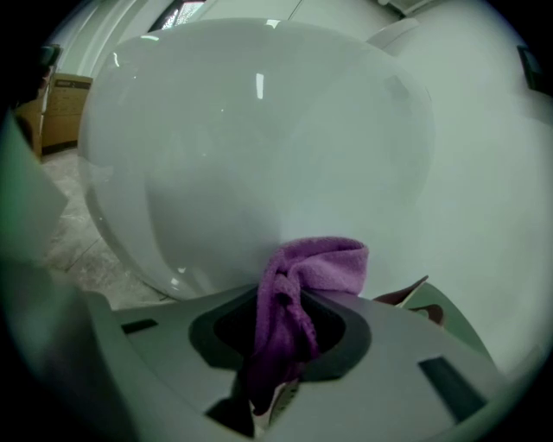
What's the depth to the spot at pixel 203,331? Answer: ~4.0 centimeters
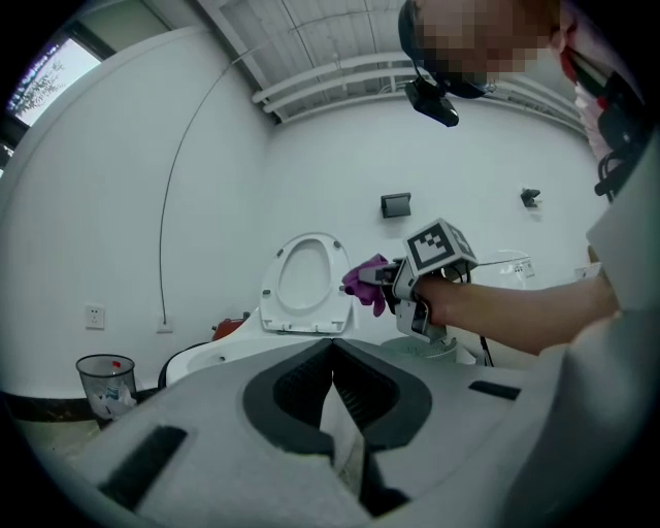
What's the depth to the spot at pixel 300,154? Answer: ~129.3 centimeters
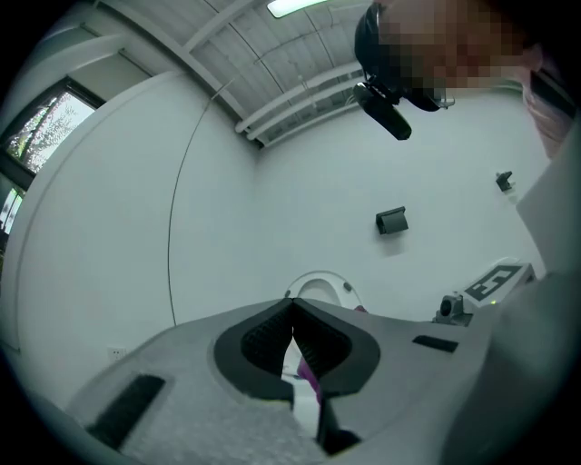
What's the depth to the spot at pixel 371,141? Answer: ~101.3 centimeters
